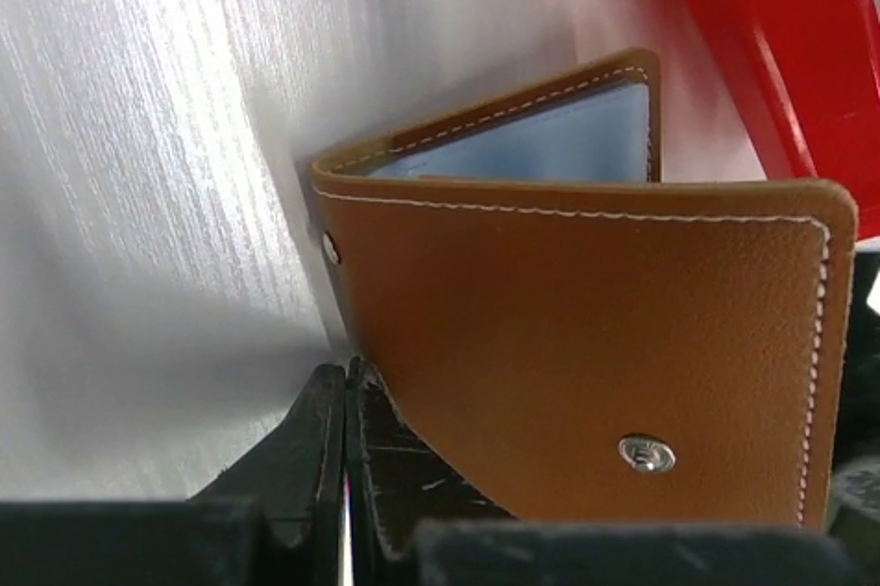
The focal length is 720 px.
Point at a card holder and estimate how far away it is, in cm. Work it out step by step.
Position in the image: (611, 342)
Edges: (342, 279), (846, 291)
Apparent span = sqrt((846 - 342)**2 + (291 - 279)**2) = 504 px
Actual span ~ 7.7 cm
Distance = focal length * actual span / apparent span = 720 * 7.7 / 504 = 11.0 cm
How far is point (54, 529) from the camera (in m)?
0.033
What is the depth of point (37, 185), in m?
0.107
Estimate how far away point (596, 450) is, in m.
0.117
